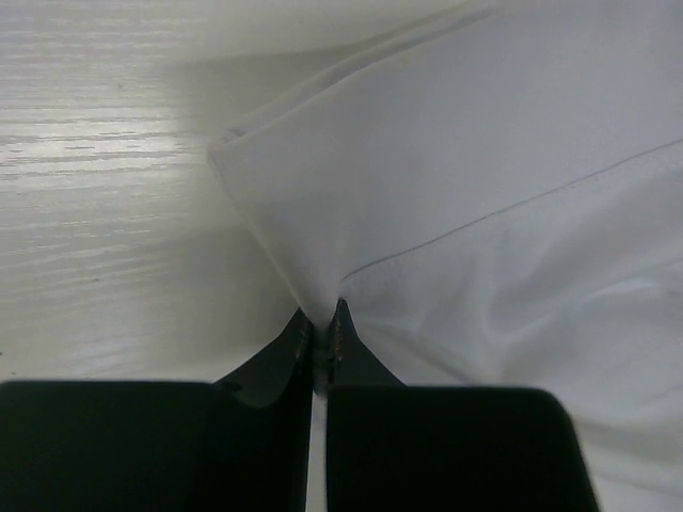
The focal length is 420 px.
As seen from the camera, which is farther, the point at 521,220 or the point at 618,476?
the point at 618,476

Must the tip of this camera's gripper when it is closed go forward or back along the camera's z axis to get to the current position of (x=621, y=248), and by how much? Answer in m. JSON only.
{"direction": "forward", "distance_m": 0.024}

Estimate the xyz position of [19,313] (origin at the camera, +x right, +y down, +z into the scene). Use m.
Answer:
(-0.099, 0.016, 0.128)

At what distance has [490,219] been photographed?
158 millimetres

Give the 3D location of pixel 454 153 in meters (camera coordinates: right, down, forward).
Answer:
(0.040, -0.038, 0.148)

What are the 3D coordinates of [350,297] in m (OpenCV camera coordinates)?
(0.003, 0.014, 0.154)

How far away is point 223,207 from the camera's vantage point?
0.439ft

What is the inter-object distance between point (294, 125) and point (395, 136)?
3.5 cm

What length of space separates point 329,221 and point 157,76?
68mm

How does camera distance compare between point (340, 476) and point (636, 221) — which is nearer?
point (340, 476)

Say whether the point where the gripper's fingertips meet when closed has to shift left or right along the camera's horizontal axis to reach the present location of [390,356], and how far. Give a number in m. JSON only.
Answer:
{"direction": "right", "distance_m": 0.025}

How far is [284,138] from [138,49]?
0.154 ft

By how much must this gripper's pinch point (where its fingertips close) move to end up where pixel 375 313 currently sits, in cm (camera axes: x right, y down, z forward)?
(1.9, 0.3, 0.9)

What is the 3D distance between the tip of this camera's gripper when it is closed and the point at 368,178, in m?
0.05

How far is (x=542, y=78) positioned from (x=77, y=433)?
168 mm

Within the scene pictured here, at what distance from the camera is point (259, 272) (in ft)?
0.47

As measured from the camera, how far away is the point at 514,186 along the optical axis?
6.21 inches

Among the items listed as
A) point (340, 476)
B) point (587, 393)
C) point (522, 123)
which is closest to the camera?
point (340, 476)

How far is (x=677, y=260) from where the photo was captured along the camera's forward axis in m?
0.18

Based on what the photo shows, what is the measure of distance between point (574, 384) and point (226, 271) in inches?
6.43

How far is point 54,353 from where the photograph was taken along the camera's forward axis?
0.439 ft

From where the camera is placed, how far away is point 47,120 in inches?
4.55

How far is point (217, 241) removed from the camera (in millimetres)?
136

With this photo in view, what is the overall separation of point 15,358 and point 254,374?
0.10 meters

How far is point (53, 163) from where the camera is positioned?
0.390 ft

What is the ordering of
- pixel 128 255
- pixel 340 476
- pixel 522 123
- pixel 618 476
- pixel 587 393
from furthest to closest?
1. pixel 618 476
2. pixel 587 393
3. pixel 522 123
4. pixel 128 255
5. pixel 340 476
